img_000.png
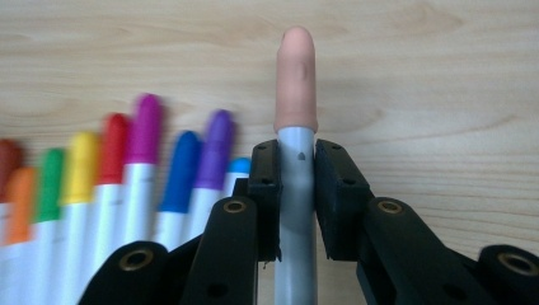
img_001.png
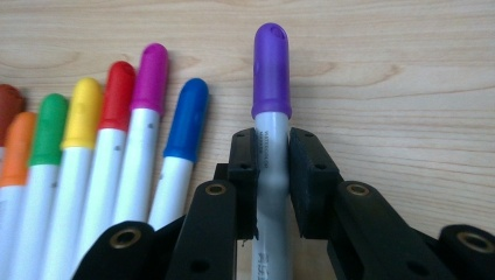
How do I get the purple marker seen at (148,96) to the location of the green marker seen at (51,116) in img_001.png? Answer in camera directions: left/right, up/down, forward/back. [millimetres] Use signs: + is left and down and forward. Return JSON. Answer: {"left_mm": 59, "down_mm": 10, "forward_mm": 6}
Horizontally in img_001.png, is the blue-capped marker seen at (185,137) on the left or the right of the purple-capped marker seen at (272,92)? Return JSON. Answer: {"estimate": "left"}
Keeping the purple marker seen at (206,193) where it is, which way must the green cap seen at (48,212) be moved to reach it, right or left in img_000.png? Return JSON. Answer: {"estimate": "right"}
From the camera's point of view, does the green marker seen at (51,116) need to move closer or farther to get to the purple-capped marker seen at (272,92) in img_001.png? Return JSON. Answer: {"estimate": "closer"}
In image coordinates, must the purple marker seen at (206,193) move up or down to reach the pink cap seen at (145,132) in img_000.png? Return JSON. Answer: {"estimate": "up"}
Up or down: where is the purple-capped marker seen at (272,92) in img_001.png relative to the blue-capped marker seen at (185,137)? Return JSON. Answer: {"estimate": "up"}
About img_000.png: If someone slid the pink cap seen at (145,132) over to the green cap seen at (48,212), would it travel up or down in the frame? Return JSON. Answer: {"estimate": "down"}
